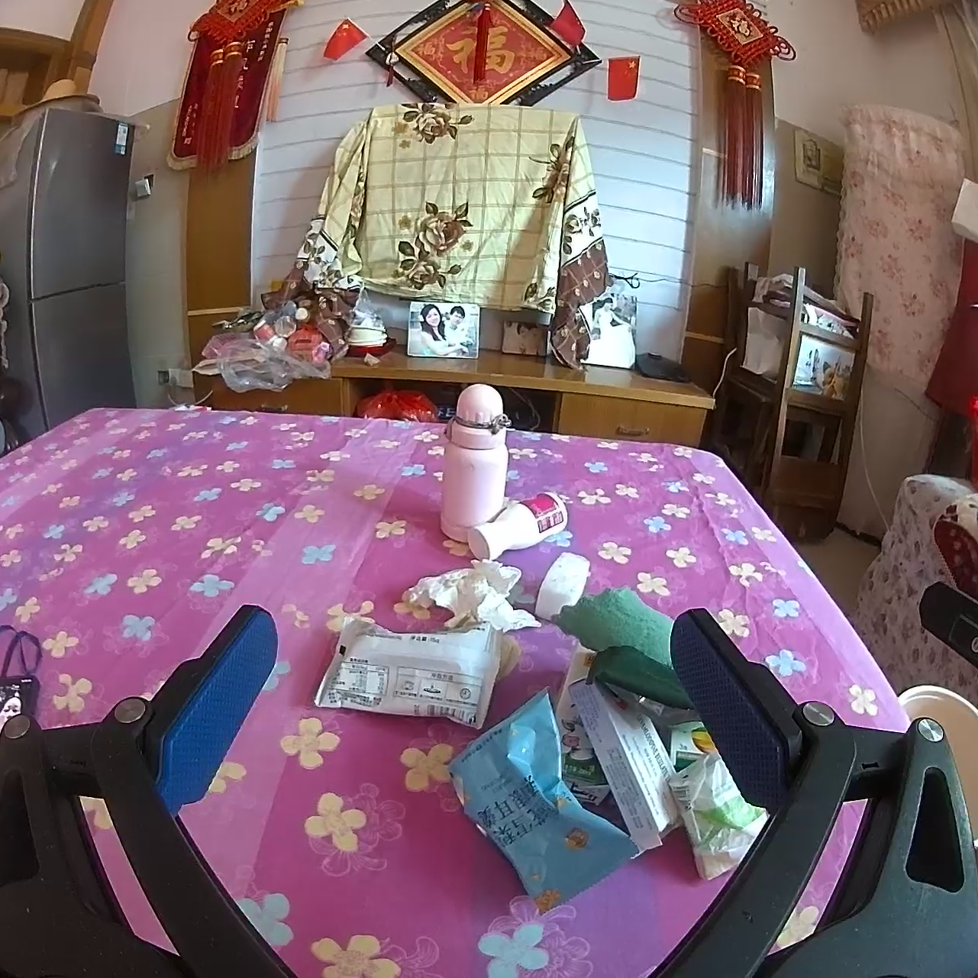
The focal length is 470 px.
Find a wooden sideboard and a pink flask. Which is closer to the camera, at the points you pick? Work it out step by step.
Wooden sideboard: pixel (609, 404), depth ≈ 147.5 cm
Pink flask: pixel (473, 472), depth ≈ 47.5 cm
Depths: 47.5 < 147.5
Answer: pink flask
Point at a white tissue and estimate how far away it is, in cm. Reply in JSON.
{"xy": [473, 593], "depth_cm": 39.2}
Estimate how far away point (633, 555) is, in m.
0.506
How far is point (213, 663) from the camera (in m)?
0.080
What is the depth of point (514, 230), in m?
1.430
